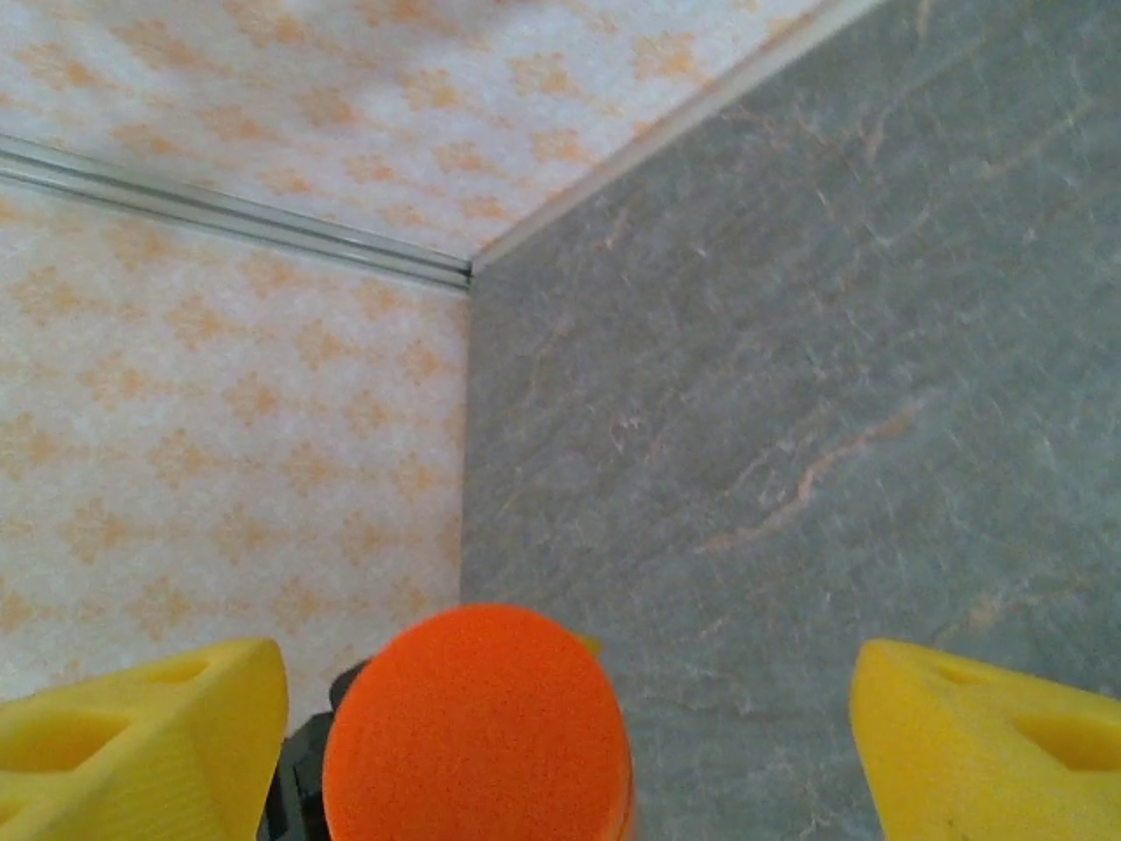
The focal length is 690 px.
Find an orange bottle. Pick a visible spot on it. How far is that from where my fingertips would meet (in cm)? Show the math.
Where the fingertips would meet: pixel (570, 672), depth ≈ 9.3 cm
Orange bottle: pixel (480, 727), depth ≈ 11.6 cm
Forward = object depth − fingertip depth = 11.6 − 9.3 = 2.3 cm
Right of the fingertips ≈ -1.5 cm
Down from the fingertips ≈ 1.8 cm
Distance = √(forward² + right² + down²) = √(2.3² + (-1.5)² + 1.8²) = 3.3 cm
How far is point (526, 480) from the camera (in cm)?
66.1
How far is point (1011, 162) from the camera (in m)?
0.328
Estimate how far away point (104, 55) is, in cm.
51.6
